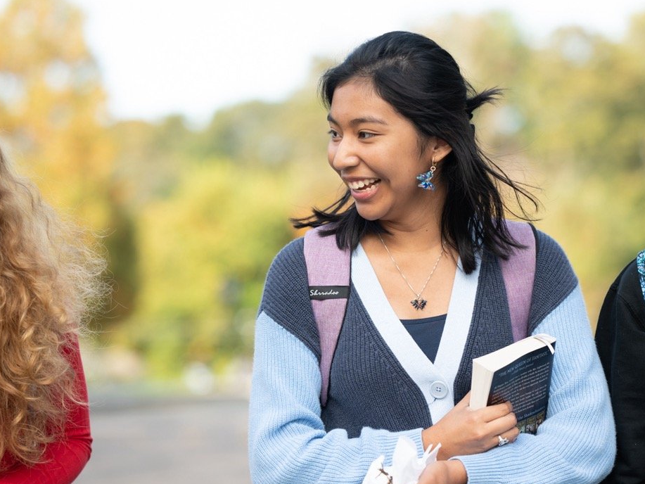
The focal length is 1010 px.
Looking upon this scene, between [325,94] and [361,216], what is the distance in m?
0.42

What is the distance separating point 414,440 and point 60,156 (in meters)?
26.8

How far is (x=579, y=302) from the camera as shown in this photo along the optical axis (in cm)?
306

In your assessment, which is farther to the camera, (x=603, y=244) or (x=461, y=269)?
(x=603, y=244)

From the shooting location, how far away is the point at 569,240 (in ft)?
86.6

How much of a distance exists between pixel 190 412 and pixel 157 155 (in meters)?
49.9

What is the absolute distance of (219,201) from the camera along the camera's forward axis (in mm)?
32715

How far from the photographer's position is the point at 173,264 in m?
32.1

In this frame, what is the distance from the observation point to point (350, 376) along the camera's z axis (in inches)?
114

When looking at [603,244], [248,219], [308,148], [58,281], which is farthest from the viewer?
[308,148]

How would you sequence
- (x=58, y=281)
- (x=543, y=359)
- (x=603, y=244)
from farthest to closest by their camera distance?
(x=603, y=244) → (x=58, y=281) → (x=543, y=359)

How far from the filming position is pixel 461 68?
360 centimetres

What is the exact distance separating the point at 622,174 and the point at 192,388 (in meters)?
13.7

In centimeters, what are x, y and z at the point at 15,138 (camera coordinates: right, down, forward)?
(-871, -294, 2862)

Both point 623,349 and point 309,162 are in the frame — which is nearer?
point 623,349

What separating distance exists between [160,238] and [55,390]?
1189 inches

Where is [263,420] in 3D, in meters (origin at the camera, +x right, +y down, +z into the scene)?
(-0.17, 0.50, 2.85)

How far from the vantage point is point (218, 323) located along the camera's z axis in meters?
30.0

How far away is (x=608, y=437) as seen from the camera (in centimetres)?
285

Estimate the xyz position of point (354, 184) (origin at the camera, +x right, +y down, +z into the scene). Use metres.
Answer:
(0.10, -0.17, 3.04)

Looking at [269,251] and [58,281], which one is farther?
[269,251]

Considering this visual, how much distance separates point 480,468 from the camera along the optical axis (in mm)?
2715

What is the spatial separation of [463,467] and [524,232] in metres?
0.81
